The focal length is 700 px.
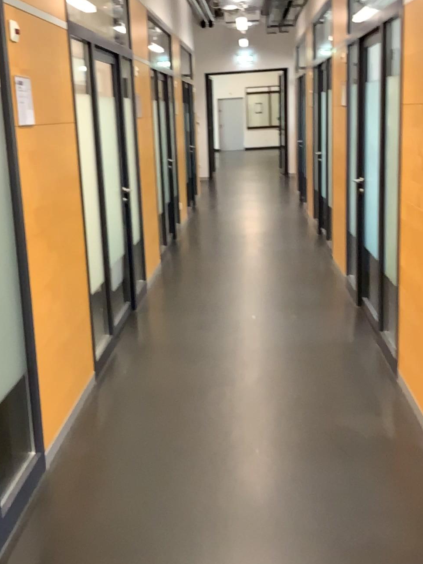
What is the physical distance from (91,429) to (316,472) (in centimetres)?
120

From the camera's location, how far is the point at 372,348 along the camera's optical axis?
4749mm

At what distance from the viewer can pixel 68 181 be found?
343 cm

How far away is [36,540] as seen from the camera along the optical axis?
2.72 metres

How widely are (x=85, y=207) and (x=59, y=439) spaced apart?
1478 millimetres

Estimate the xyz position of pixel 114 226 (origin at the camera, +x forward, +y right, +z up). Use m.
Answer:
(4.83, -0.67, 0.38)

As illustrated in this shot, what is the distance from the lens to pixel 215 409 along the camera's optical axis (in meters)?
3.85

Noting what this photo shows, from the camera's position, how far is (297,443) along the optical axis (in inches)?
136

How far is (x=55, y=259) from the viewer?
334 cm

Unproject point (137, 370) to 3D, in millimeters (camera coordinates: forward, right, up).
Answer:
(4495, -475, -568)

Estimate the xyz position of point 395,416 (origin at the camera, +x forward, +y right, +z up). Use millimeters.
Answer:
(3691, 943, -689)

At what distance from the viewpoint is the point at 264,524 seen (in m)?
2.80

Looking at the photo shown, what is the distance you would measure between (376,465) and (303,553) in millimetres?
742

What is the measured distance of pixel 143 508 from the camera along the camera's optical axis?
2.94 m

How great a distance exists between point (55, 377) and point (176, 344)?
169 cm

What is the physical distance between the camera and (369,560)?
2.59m
